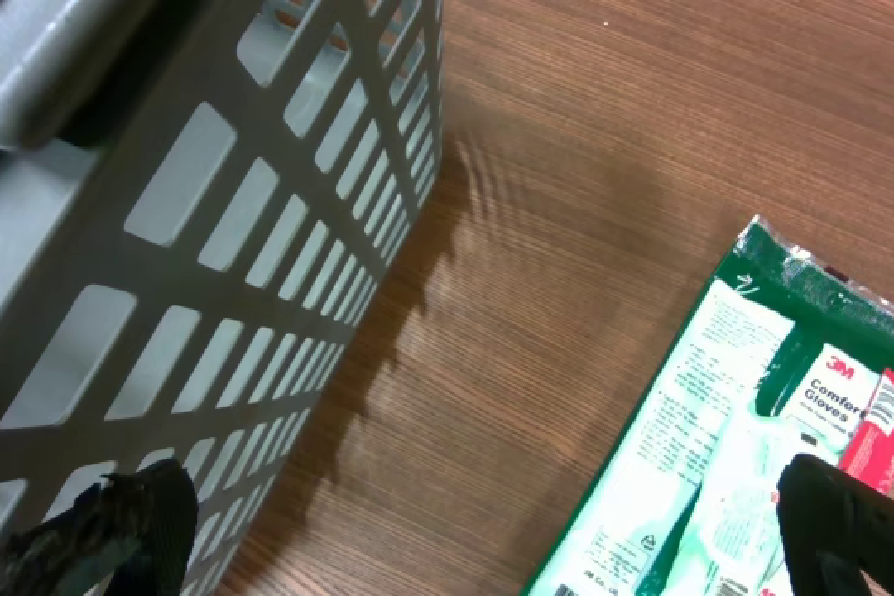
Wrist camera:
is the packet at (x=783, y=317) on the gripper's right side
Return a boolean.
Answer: true
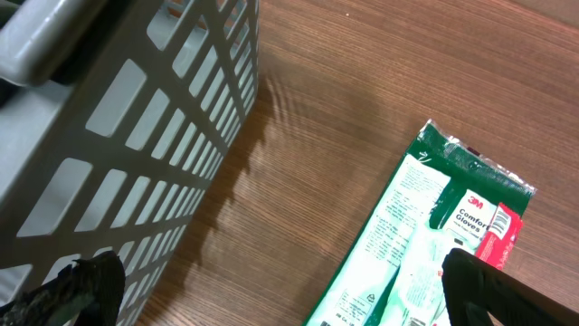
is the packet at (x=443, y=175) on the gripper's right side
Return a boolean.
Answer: true
